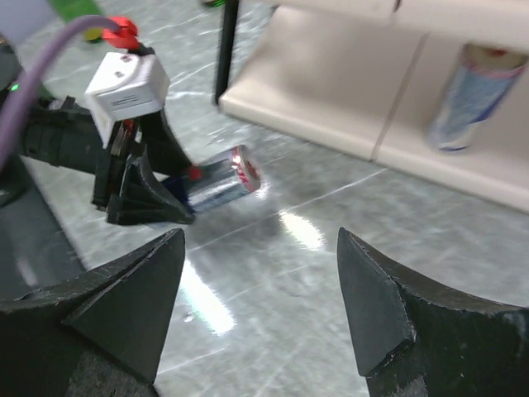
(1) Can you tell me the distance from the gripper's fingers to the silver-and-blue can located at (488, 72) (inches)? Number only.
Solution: 9.6
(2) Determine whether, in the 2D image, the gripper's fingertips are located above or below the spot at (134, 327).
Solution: above
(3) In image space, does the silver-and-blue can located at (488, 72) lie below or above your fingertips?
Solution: above
